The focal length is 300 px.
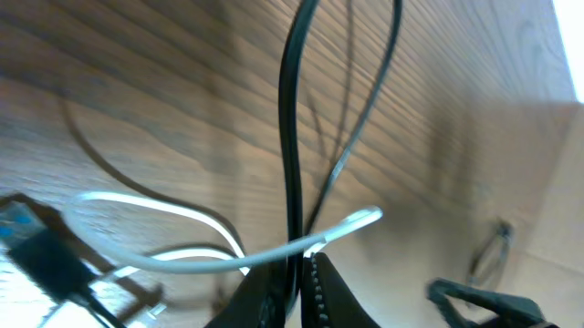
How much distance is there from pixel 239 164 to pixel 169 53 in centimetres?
6.5

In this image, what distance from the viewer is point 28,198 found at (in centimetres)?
11.0

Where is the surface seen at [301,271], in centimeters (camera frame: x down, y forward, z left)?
(3.1, 8.4, -0.2)

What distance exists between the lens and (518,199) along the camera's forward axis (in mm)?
592

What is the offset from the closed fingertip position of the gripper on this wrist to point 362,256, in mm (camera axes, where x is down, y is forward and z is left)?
(50, 173, -63)

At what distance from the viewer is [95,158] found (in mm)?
121

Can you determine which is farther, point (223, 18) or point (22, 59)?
point (223, 18)

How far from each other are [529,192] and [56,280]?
2.651 ft

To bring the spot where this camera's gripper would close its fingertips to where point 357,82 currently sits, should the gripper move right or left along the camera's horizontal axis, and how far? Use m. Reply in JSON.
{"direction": "right", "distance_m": 0.046}

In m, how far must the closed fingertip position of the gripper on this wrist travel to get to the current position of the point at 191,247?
0.083

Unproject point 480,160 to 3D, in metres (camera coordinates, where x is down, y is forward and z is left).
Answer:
(-0.005, 0.404, -0.256)

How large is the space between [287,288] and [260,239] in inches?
4.29

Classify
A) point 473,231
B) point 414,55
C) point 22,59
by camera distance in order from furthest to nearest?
1. point 473,231
2. point 414,55
3. point 22,59

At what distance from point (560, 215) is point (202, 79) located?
94.0 centimetres

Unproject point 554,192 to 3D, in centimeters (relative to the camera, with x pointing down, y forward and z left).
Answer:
(7.2, 74.8, -66.4)

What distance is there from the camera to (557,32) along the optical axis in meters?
0.493

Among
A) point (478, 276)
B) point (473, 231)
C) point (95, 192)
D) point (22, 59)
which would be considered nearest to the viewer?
point (22, 59)

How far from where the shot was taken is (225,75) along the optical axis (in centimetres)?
14.8

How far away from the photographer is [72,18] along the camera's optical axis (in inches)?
4.18

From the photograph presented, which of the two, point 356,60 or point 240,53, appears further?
point 356,60

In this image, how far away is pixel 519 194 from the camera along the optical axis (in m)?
0.588

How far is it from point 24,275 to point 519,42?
21.16 inches

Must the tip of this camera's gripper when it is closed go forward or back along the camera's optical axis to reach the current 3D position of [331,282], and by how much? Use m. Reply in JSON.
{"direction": "back", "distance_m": 0.024}

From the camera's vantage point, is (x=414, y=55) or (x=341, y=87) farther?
(x=414, y=55)

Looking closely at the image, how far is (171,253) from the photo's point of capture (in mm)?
151

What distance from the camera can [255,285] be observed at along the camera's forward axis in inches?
2.76

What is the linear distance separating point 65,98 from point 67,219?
48 mm
